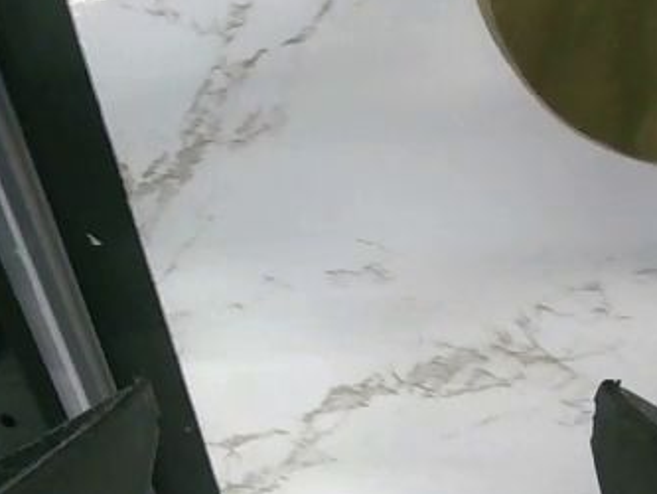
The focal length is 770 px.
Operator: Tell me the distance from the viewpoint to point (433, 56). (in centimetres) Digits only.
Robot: 20
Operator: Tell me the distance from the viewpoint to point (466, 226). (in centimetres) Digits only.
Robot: 22
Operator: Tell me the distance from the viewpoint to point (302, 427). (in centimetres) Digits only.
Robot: 27
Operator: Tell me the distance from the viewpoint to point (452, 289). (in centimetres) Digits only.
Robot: 23
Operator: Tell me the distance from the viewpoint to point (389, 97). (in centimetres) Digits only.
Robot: 21
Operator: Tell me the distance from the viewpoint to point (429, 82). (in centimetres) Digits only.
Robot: 20
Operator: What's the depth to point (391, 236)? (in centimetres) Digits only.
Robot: 23
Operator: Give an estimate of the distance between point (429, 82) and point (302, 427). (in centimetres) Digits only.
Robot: 13
